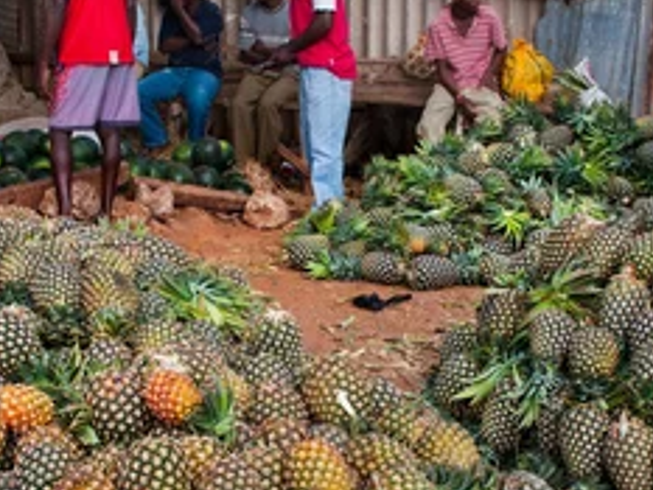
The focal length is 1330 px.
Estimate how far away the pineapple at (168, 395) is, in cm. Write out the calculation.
Edges: (171, 357), (171, 426)
True size ≈ 21.1 cm
Size in the image = 426 - 357 = 69 px
Distance from the camera = focal length × true size / size in the image = 1330 × 21.1 / 69 = 406.7 cm
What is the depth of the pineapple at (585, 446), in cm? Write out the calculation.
Edges: (586, 402), (575, 480)
True size ≈ 31.8 cm
Size in the image = √((586 - 575)² + (480 - 402)²) = 79 px
Distance from the camera = focal length × true size / size in the image = 1330 × 31.8 / 79 = 535.4 cm
